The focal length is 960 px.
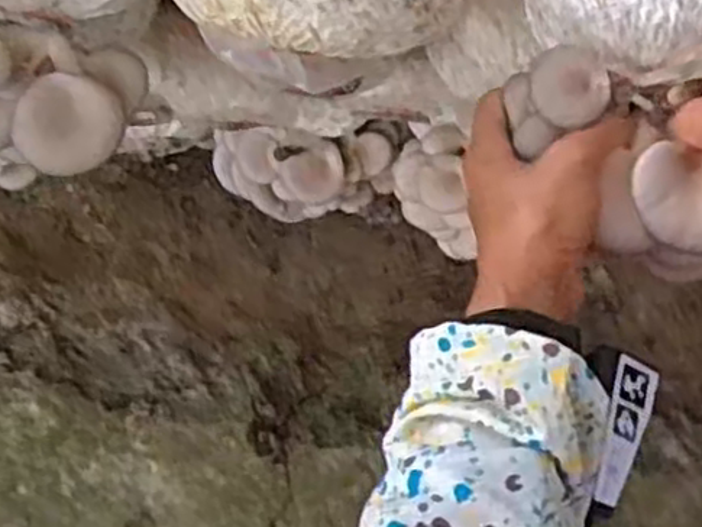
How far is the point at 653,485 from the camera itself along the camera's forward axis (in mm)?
1130

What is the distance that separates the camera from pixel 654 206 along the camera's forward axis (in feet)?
1.340

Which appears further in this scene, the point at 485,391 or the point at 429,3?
the point at 429,3

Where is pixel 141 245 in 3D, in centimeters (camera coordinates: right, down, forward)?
(-27.8, -2.4, 126.4)

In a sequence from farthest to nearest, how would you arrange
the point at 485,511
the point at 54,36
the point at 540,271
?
the point at 54,36 > the point at 540,271 > the point at 485,511

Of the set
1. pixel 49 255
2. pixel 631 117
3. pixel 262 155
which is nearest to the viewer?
pixel 631 117

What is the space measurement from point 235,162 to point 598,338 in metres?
0.567

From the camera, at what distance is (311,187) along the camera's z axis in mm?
978

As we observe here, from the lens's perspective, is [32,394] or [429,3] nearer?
[429,3]

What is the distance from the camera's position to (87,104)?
58.7 centimetres

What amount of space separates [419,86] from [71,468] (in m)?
0.640

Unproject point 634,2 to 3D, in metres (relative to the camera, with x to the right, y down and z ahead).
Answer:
(0.116, -0.107, 0.404)

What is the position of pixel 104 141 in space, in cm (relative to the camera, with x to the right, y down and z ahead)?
(-15.4, -7.6, 59.7)

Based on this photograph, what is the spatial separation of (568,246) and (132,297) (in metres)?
0.934

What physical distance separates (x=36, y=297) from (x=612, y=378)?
38.07 inches

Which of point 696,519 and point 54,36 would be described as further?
point 696,519

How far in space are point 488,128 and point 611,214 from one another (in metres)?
0.073

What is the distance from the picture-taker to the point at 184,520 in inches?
44.68

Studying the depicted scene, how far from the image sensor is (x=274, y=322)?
124.8 centimetres

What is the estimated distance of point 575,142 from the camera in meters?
0.417

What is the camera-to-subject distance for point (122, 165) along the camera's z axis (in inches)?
49.61

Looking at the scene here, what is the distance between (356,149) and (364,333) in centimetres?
34.5

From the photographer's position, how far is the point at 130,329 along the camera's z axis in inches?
48.43
